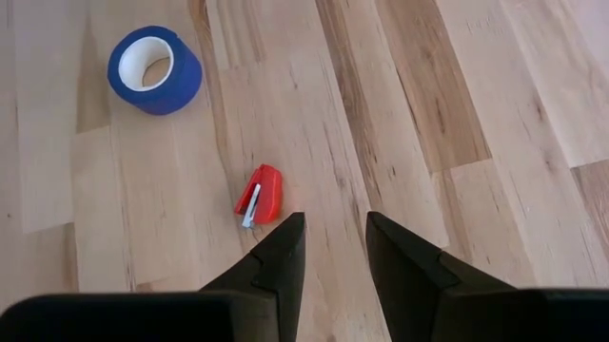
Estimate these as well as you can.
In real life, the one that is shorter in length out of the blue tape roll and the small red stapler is the small red stapler.
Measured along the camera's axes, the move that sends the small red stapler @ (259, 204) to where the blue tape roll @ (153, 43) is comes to 8.5 cm left, 11.9 cm up and 2.6 cm forward.
